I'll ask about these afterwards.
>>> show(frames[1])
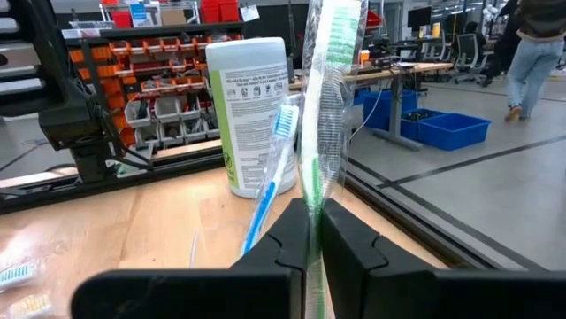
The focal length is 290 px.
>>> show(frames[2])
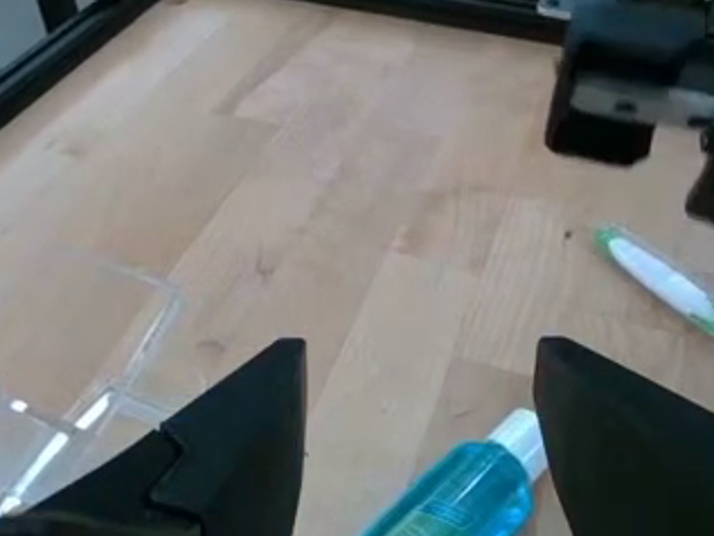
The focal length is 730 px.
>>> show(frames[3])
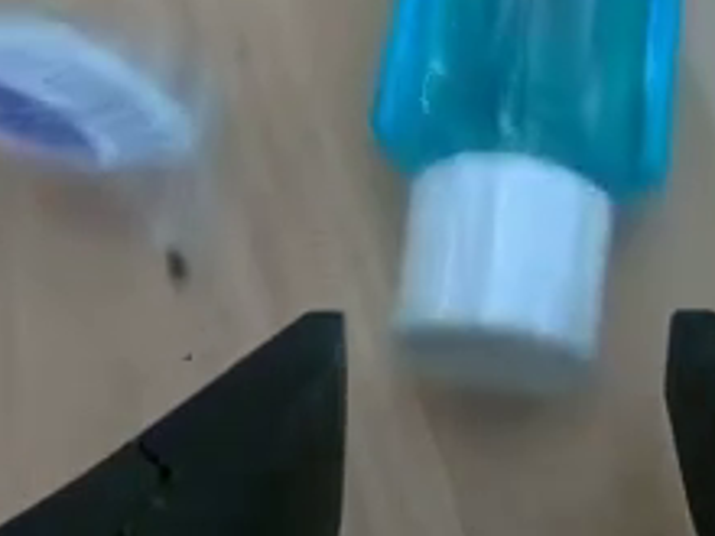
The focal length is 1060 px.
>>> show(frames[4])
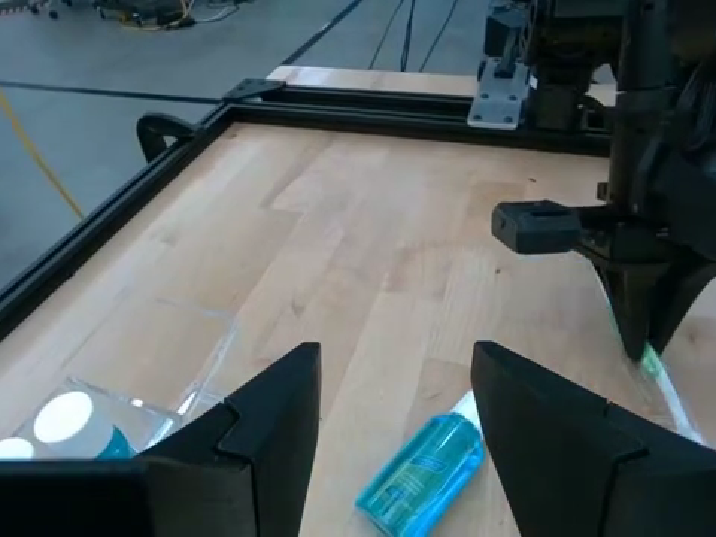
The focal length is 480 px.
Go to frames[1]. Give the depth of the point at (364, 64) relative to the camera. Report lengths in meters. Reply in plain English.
Looking through the camera, the point at (364, 64) is about 2.6 m away.
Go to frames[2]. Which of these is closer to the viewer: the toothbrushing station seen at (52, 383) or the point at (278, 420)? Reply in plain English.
Comparing how far the toothbrushing station seen at (52, 383) and the point at (278, 420) are from the camera, the nearer is the point at (278, 420).
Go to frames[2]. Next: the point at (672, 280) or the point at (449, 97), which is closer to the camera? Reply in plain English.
Between the point at (672, 280) and the point at (449, 97), the one closer to the camera is the point at (672, 280).
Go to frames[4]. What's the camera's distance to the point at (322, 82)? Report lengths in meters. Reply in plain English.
The z-distance from the camera to the point at (322, 82) is 0.6 m.
